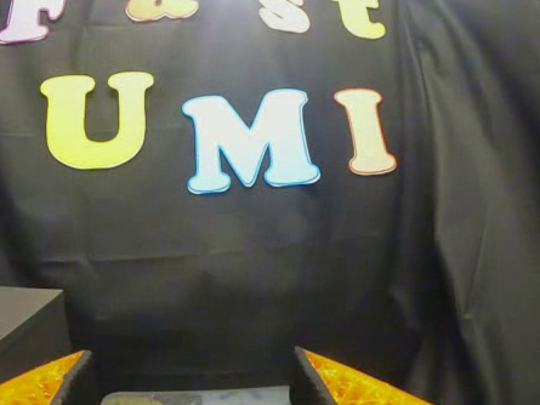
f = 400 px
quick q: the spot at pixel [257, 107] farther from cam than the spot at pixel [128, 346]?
Yes.

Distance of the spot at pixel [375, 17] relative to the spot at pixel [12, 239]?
About 89.7 cm.

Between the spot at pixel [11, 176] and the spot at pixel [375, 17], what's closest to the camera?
The spot at pixel [11, 176].

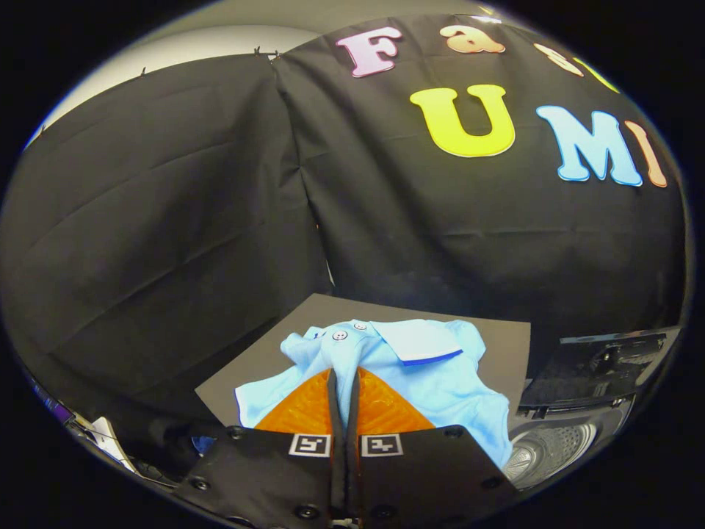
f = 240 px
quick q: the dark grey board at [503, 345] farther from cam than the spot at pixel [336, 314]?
No.

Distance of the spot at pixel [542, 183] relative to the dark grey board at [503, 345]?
About 68.4 cm.

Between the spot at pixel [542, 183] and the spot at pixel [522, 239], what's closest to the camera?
The spot at pixel [542, 183].

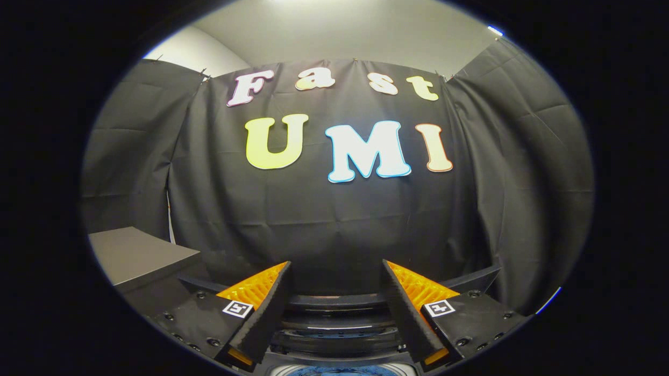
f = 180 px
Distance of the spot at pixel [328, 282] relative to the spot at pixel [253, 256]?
About 38.5 cm.

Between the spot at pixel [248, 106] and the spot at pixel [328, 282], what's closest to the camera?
The spot at pixel [328, 282].

